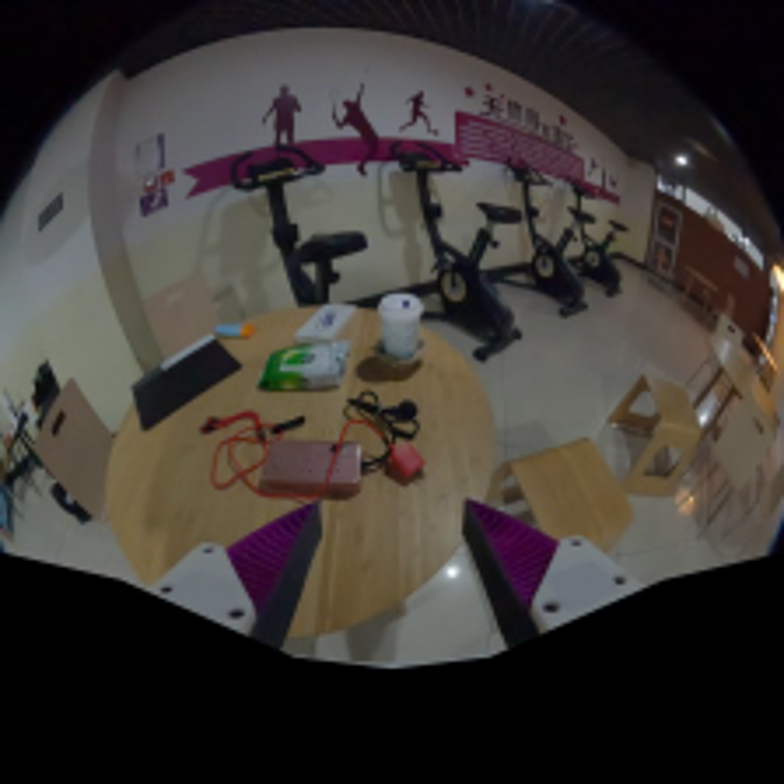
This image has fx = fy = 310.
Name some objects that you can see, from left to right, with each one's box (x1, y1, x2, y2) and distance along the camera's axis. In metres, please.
1. black folder: [133, 340, 242, 430], 0.635 m
2. wooden chair: [144, 273, 217, 360], 1.240 m
3. black exercise bike: [231, 147, 368, 308], 1.077 m
4. green wet wipes pack: [259, 340, 350, 392], 0.639 m
5. pink power bank: [259, 441, 360, 500], 0.457 m
6. black cable: [343, 388, 420, 472], 0.549 m
7. white paper cup: [378, 294, 424, 360], 0.587 m
8. red cube charger: [385, 444, 424, 483], 0.450 m
9. black exercise bike: [392, 144, 522, 360], 2.122 m
10. wooden stool: [486, 438, 634, 553], 0.772 m
11. black exercise bike: [497, 161, 588, 318], 2.618 m
12. black exercise bike: [570, 178, 626, 298], 3.144 m

